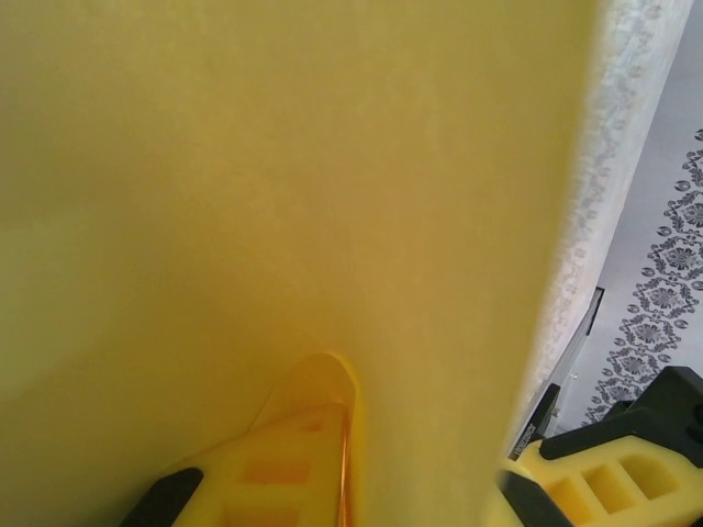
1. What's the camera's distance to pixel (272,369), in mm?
90 mm
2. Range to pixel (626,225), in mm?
565 mm
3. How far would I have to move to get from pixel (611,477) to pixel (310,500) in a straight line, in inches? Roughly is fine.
3 in
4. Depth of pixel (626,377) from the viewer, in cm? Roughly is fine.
65 cm
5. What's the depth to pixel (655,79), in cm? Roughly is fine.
34 cm
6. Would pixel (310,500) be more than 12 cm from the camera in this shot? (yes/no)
No
